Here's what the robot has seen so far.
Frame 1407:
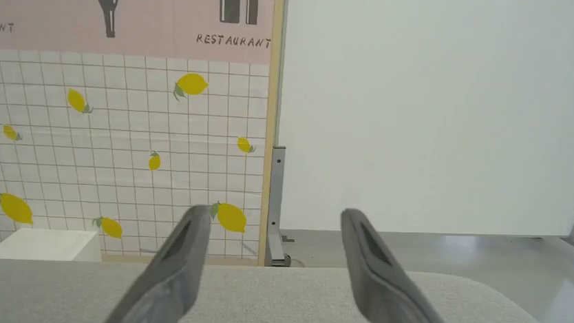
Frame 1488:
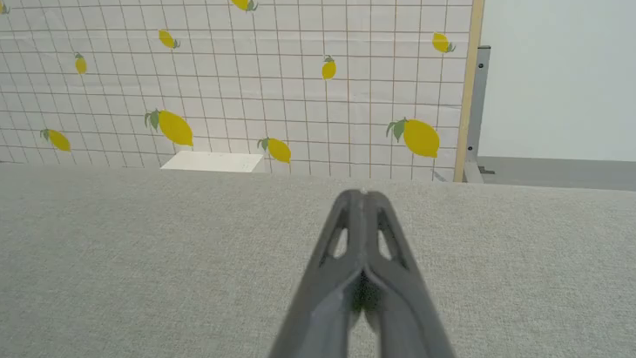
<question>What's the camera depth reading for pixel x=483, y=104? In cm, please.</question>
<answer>The estimated depth of pixel x=483, y=104 from the camera is 104.2 centimetres.</answer>
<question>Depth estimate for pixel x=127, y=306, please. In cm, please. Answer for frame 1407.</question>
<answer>Looking through the camera, pixel x=127, y=306 is about 6.8 centimetres away.</answer>
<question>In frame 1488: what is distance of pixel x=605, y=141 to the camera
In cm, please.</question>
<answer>Measured from the camera, pixel x=605, y=141 is 101.9 centimetres away.</answer>
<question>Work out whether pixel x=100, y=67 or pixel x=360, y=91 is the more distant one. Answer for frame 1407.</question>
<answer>Of pixel x=100, y=67 and pixel x=360, y=91, the one farther from the camera is pixel x=360, y=91.</answer>
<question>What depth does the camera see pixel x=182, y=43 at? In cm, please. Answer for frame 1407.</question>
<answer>Pixel x=182, y=43 is at a depth of 80.6 centimetres.</answer>
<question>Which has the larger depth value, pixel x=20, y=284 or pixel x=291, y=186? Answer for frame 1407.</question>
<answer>Between pixel x=20, y=284 and pixel x=291, y=186, the more distant from the lens is pixel x=291, y=186.</answer>
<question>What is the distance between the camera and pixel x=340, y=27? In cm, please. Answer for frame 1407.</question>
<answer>Pixel x=340, y=27 has a depth from the camera of 98.4 centimetres.</answer>
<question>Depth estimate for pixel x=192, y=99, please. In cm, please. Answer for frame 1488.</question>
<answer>The distance from the camera to pixel x=192, y=99 is 102.4 centimetres.</answer>
